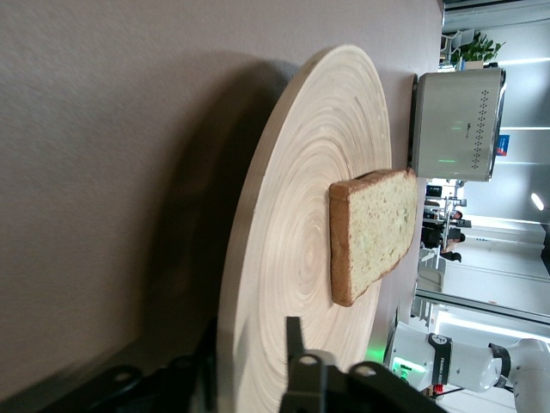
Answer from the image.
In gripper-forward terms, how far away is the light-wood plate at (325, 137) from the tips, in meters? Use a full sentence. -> The axial distance from the jaws to the light-wood plate at (325, 137) is 0.083 m.
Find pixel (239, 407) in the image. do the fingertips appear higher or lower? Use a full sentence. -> The fingertips are higher in the image.
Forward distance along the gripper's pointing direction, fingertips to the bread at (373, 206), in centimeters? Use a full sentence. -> The forward offset of the bread at (373, 206) from the gripper's fingertips along the gripper's axis is 14.8 cm.
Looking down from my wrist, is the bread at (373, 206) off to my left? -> No.
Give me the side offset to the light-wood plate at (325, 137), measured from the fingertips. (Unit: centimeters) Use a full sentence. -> The lateral shift required before the jaws line up with the light-wood plate at (325, 137) is 4.4 cm right.
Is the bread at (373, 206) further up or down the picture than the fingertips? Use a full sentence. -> The bread at (373, 206) is further up in the picture.
